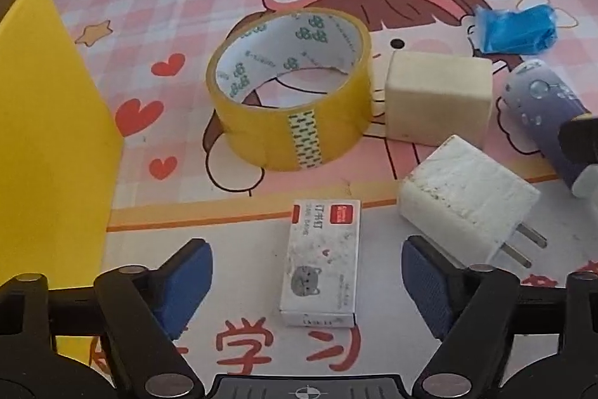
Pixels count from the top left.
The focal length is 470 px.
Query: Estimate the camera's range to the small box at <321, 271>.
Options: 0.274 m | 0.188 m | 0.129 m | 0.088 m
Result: 0.188 m
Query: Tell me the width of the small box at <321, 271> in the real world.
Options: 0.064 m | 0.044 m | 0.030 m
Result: 0.030 m
